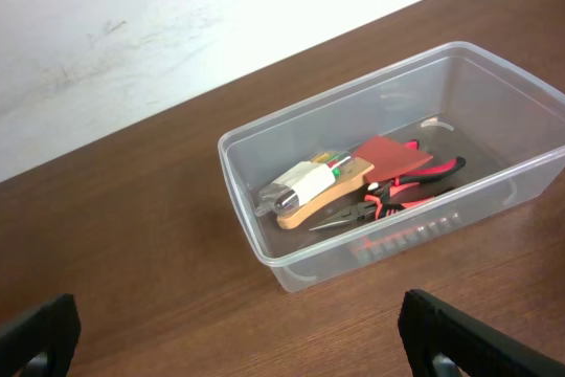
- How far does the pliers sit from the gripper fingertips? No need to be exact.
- 33 cm
